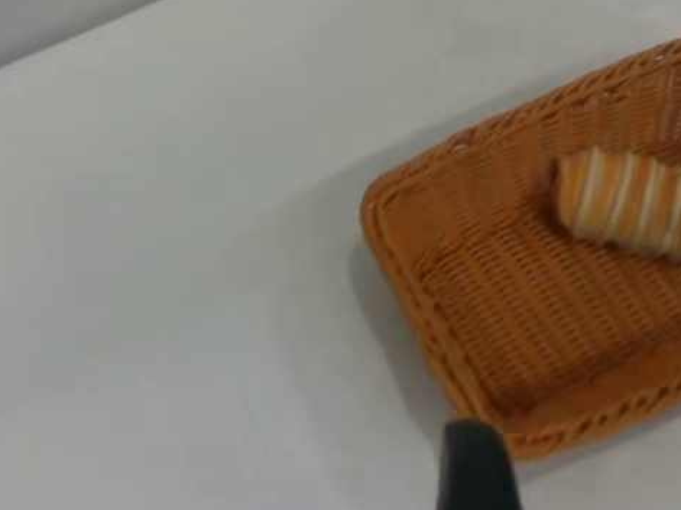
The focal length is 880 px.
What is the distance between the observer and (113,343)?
606mm

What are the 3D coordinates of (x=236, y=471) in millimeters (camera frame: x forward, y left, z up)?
(566, 67, -140)

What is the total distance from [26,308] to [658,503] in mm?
438

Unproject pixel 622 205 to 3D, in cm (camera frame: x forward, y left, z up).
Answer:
(58.1, -18.3, 3.2)

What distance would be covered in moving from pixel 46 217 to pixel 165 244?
9.2 centimetres

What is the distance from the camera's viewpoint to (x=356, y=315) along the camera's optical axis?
0.613 m

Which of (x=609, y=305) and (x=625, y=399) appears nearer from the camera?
(x=625, y=399)

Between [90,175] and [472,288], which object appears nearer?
[472,288]

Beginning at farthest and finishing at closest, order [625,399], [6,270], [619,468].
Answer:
[6,270] > [619,468] > [625,399]

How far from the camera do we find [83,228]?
646 millimetres

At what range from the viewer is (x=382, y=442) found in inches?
22.54

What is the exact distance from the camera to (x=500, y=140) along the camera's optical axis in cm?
57.5

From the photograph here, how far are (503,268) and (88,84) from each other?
354 millimetres

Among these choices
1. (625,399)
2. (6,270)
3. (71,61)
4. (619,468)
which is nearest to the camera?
(625,399)

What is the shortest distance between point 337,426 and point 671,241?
250 millimetres

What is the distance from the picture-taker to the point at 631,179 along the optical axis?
585 mm

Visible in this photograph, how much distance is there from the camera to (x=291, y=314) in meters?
0.614

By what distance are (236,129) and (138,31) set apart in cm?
12.7

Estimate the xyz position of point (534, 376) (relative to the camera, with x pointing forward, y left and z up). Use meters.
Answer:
(0.580, -0.127, -0.080)

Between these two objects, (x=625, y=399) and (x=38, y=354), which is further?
(x=38, y=354)

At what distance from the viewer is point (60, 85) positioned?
70.3 centimetres

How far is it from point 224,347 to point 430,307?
143mm

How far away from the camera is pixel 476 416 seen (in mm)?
492
